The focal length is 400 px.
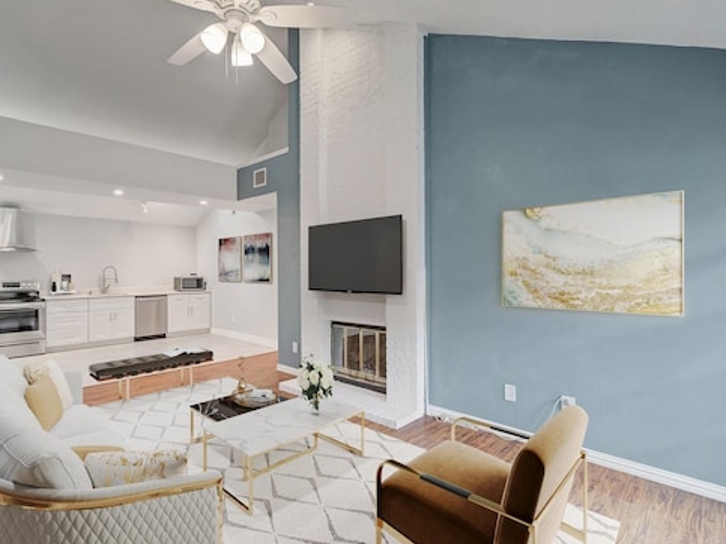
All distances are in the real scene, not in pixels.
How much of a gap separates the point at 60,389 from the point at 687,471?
407cm

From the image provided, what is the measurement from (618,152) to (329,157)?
262 centimetres

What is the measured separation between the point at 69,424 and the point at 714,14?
426cm

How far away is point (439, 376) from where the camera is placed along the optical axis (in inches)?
148

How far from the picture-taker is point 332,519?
2195 mm

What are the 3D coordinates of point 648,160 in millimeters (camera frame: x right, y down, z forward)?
(1815, -721, 2768)

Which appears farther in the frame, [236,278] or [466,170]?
[236,278]

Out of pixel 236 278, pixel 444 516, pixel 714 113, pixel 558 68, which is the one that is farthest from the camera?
pixel 236 278

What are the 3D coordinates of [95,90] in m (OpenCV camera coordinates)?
(-3.05, -2.06, 4.27)

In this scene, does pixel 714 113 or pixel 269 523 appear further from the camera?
pixel 714 113

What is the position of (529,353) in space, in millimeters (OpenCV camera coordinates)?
(1277, 640, 3260)

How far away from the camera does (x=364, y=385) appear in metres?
4.30

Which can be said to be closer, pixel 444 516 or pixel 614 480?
pixel 444 516

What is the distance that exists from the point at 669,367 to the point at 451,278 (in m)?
1.58

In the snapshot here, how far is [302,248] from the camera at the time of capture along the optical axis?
4.63 metres

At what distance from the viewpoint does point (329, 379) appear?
2.67 m

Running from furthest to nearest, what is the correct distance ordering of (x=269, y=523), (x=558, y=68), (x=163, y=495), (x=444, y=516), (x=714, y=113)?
(x=558, y=68)
(x=714, y=113)
(x=269, y=523)
(x=444, y=516)
(x=163, y=495)

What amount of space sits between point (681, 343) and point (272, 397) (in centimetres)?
275

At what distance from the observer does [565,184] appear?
10.1 feet

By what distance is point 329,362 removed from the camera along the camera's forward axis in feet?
14.9

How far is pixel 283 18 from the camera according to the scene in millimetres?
2513

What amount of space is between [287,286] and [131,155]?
252 centimetres

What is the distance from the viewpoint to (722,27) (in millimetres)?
2327
